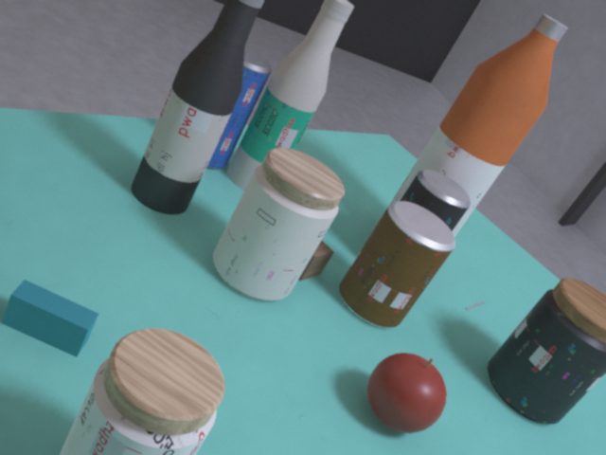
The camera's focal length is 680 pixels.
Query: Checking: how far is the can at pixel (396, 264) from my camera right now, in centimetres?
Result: 63.2
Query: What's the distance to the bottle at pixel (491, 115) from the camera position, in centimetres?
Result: 72.0
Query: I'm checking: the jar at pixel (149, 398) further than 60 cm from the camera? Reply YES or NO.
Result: NO
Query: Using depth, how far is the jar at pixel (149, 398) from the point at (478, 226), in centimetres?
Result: 78.9
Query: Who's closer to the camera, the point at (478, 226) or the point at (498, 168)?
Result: point at (498, 168)
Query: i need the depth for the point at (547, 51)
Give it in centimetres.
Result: 70.9
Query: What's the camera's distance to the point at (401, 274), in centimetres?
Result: 63.4
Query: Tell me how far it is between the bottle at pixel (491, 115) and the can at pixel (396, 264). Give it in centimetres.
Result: 21.1
